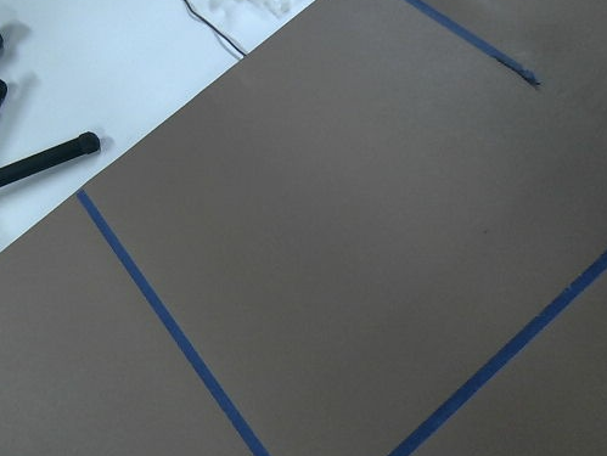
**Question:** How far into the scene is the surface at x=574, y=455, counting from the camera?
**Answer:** 409 mm

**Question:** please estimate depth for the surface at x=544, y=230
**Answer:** 486 mm

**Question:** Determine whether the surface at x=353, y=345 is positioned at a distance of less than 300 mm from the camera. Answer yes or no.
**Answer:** No

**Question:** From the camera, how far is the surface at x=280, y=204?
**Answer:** 550 mm

